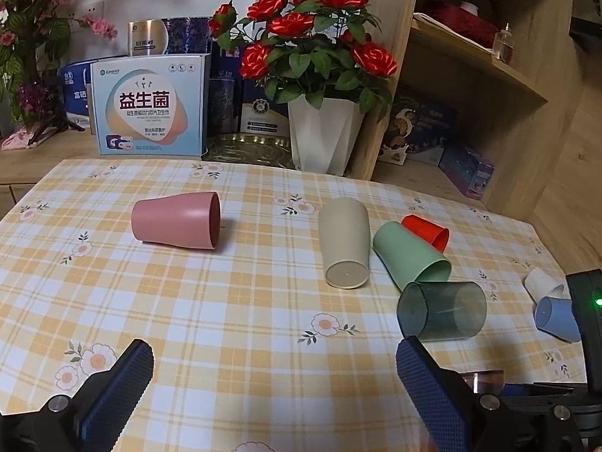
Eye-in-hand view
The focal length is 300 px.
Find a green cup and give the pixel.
(x=409, y=253)
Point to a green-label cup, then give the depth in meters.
I'd need a view that shows the green-label cup, and this one doesn't.
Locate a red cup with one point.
(x=426, y=230)
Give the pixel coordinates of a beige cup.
(x=344, y=241)
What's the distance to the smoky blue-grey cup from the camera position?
0.275 meters
